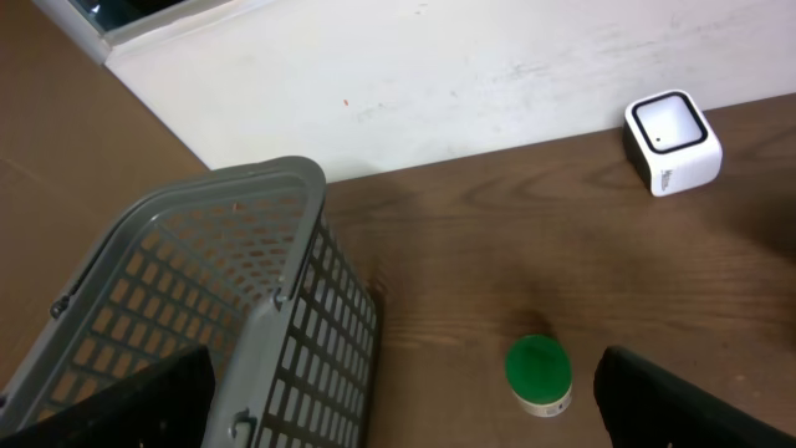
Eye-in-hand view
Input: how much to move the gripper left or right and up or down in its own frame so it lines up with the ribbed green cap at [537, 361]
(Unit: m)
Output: right: 0.140 m, down: 0.236 m
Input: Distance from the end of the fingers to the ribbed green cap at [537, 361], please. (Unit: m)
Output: approx. 0.365 m
